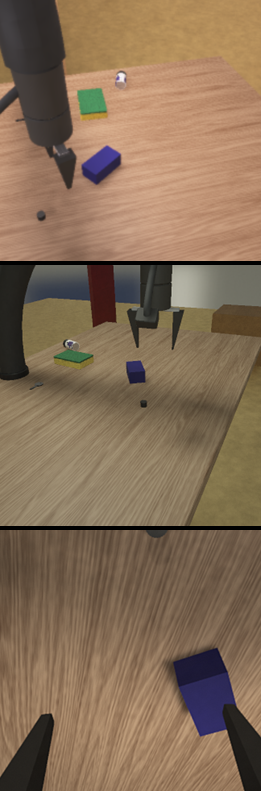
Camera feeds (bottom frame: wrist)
### is the surface at (128, 693) closer than 10 centimetres to the camera
Answer yes or no.
no

### is the block @ (205, 690) closer than 50 centimetres to the camera
Answer yes or no.
yes

### is the surface at (95, 686) closer than 80 centimetres to the camera
Answer yes or no.
yes

### is the surface at (42, 650) closer than 70 centimetres to the camera
Answer yes or no.
yes

### is the surface at (137, 561) closer than 10 centimetres to the camera
Answer yes or no.
no

